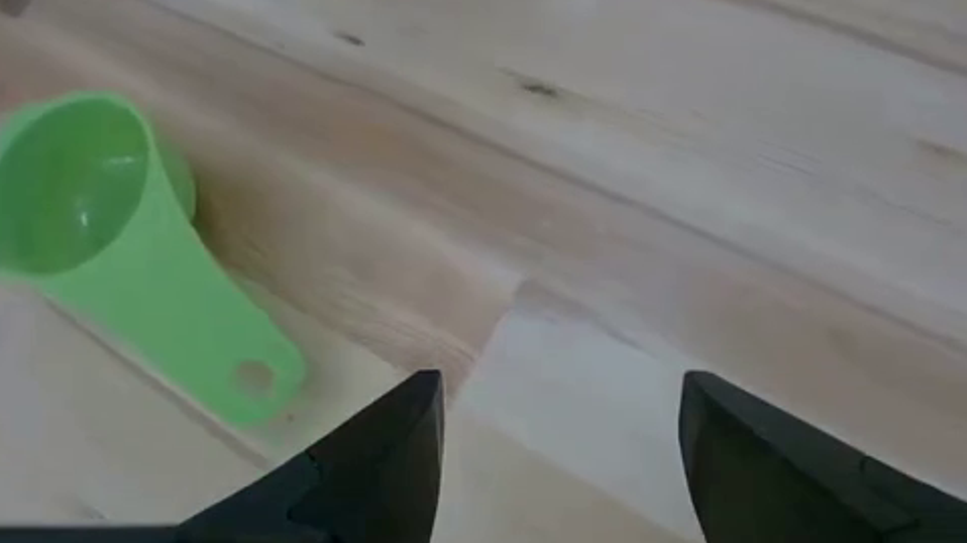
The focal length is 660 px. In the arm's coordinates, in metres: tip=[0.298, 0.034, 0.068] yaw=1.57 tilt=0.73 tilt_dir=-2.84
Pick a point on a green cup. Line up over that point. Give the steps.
Green cup: pixel (122, 243)
Going straight down, the gripper lands at: (616, 448)
Offset right in the image ≈ -0.138 m
Offset up in the image ≈ 0.059 m
Image right, in the arm's axes = (cos(yaw), sin(yaw)) = (cos(1.57), sin(1.57)) = (0.001, 1.000)
Image up, in the arm's axes = (-sin(yaw), cos(yaw)) = (-1.000, 0.001)
Move = offset right × image right + offset up × image up = -0.138 × (0.001, 1.000) + 0.059 × (-1.000, 0.001) = (-0.059, -0.138) m
Goal = tip + move = (0.298, 0.034) + (-0.059, -0.138) = (0.239, -0.104) m
Length of the move = √((-0.059)² + (-0.138)²) = 0.150 m
Lined up before the move (within 0.02 m)? 0.150 ≥ 0.02, so no
